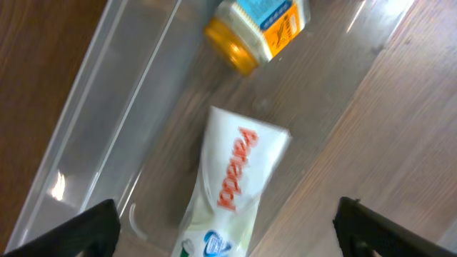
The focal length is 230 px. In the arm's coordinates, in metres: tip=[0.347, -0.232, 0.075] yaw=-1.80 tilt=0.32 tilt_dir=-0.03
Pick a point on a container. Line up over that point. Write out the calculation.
Container: pixel (253, 27)
Spot straight below the gripper: (232, 175)
Offset right in the image ≈ 0.010 m
Offset up in the image ≈ 0.082 m
Image right, in the arm's axes = (cos(yaw), sin(yaw)) = (cos(-1.80), sin(-1.80)) = (-0.227, -0.974)
Image up, in the arm's axes = (-sin(yaw), cos(yaw)) = (0.974, -0.227)
Move = offset right × image right + offset up × image up = 0.010 × (-0.227, -0.974) + 0.082 × (0.974, -0.227) = (0.078, -0.028) m
New position = tip + move = (0.347, -0.232) + (0.078, -0.028) = (0.425, -0.260) m
Distance to move = √(0.078² + (-0.028)²) = 0.083 m
Lined up already (within 0.02 m)? 0.083 ≥ 0.02, so no
